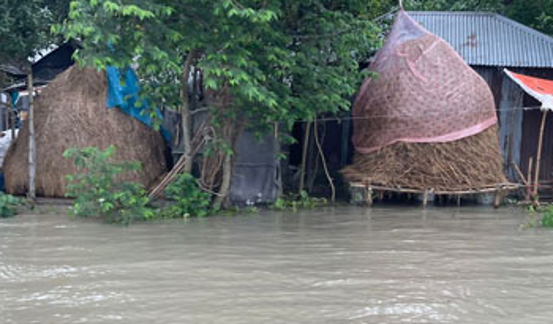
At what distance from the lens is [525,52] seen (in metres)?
15.2

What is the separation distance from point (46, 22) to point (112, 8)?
4.99m

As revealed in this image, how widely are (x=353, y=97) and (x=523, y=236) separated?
5.36 meters

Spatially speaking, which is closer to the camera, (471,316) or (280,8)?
(471,316)

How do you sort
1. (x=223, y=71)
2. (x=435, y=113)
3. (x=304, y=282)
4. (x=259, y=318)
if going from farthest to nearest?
(x=435, y=113)
(x=223, y=71)
(x=304, y=282)
(x=259, y=318)

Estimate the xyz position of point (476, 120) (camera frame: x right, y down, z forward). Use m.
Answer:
(2.86, -0.58, 13.15)

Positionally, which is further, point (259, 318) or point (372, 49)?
point (372, 49)

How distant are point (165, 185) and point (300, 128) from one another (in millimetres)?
3876

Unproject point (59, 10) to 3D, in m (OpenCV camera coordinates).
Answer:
(-4.19, -2.92, 17.46)

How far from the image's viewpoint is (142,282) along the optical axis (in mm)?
6451

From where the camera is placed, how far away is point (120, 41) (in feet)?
34.8

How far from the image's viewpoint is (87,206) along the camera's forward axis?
10.7 meters

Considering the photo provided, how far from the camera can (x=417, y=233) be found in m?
9.83

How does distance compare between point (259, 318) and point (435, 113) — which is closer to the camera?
point (259, 318)

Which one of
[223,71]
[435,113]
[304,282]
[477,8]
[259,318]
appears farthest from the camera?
[477,8]

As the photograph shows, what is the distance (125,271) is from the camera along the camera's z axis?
6.97 m

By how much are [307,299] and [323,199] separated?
778cm

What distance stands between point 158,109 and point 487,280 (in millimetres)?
6912

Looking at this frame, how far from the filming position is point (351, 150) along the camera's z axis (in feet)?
50.7

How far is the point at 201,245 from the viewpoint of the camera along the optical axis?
854 cm

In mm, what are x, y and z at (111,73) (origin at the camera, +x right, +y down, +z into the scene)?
(-2302, -1231, 12601)

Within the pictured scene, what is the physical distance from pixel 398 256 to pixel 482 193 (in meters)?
5.83

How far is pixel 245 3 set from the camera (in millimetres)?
10746
